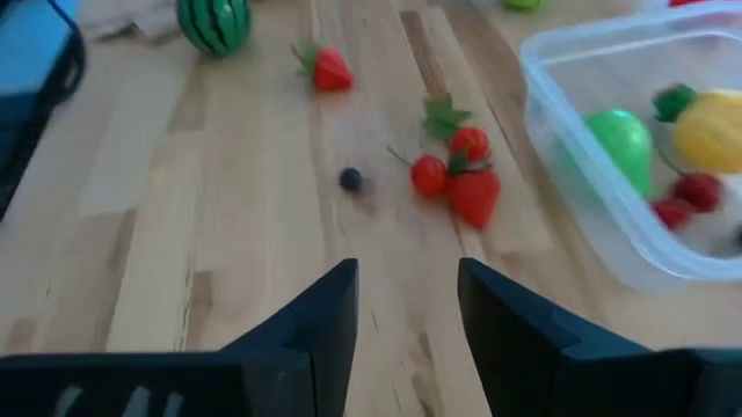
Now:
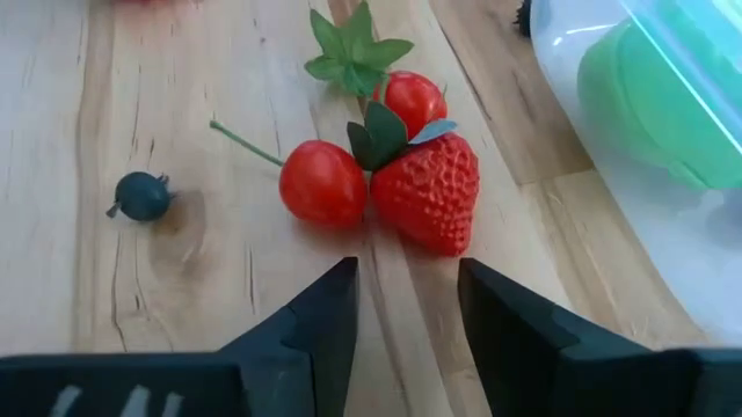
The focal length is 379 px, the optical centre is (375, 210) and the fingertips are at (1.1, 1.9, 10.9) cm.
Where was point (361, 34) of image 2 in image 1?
[446, 108]
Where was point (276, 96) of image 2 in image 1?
[402, 136]
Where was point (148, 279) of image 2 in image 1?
[353, 213]
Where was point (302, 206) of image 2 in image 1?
[421, 185]
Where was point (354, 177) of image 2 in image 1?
[444, 178]
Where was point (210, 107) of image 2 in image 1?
[371, 140]
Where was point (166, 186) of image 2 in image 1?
[360, 174]
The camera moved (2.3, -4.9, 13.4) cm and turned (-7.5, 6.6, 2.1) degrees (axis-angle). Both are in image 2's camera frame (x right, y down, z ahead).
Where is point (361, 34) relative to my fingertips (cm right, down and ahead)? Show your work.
Match in image 1: (446, 108)
Lens distortion: small
Without the rotation = (446, 108) rotated by (7.5, -6.6, -2.1) degrees = (399, 53)
Disparity in x = 399 - 361 = 38 px
Pixels from centre = 399 - 375 = 24 px
Depth = (focal length * move right - pixels from centre * move ahead) / disparity = (379 * 2.3 - 24 * 13.4) / 38 = (871.7 - 321.6) / 38 = 550.1 / 38 = 14.5 cm
Right of the camera = (x - centre x) * depth / focal length = (361 - 375) * 14.5 / 379 = -0.5 cm
Down from the camera = (y - centre y) * depth / focal length = (34 - 210) * 14.5 / 379 = -6.7 cm
From the fingertips = (right, down, depth) - fingertips = (-0.5, -6.7, 14.5) - (1.1, 1.9, 10.9) = (-1.6, -8.6, 3.6) cm
Would closing now pinch that exact spot? no
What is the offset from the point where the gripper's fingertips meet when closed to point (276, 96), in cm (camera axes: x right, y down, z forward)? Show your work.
Match in image 1: (402, 136)
Lens distortion: small
Without the rotation = (402, 136) rotated by (7.5, -6.6, -2.1) degrees = (355, 83)
Disparity in x = 355 - 276 = 79 px
Pixels from centre = 355 - 375 = -20 px
Depth = (focal length * move right - pixels from centre * move ahead) / disparity = (379 * 2.3 - (-20) * 13.4) / 79 = (871.7 - (-268)) / 79 = 1139.7 / 79 = 14.4 cm
Right of the camera = (x - centre x) * depth / focal length = (276 - 375) * 14.4 / 379 = -3.8 cm
Down from the camera = (y - centre y) * depth / focal length = (96 - 210) * 14.4 / 379 = -4.3 cm
From the fingertips = (right, down, depth) - fingertips = (-3.8, -4.3, 14.4) - (1.1, 1.9, 10.9) = (-4.9, -6.2, 3.5) cm
Would closing now pinch that exact spot? no
